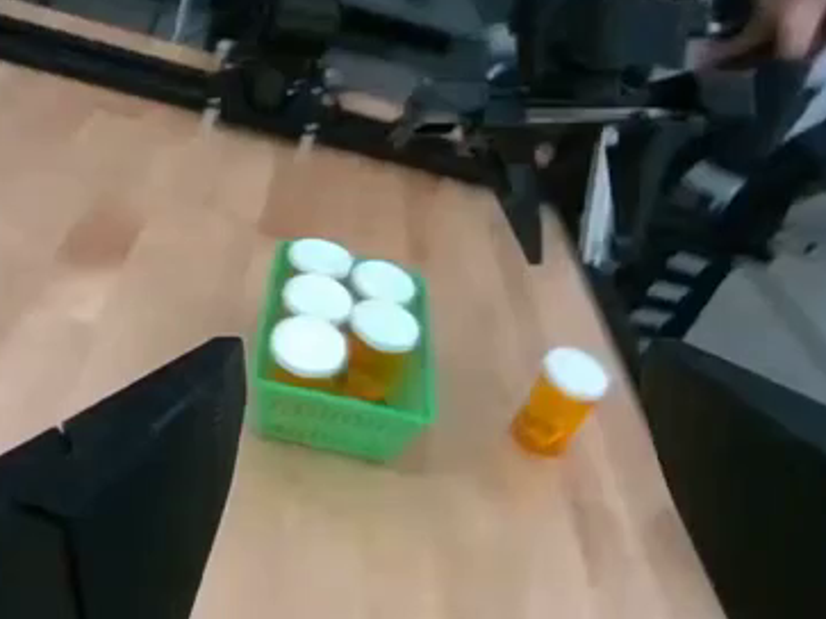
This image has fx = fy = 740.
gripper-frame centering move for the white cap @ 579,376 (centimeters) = right: 14.0 and down: 20.1
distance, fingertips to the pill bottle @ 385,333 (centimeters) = 36.1
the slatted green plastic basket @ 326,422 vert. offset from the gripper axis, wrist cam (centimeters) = down: 20.4
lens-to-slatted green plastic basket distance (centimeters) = 45.2
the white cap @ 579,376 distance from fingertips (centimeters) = 41.8
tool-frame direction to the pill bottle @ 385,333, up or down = down
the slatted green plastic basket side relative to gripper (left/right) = left
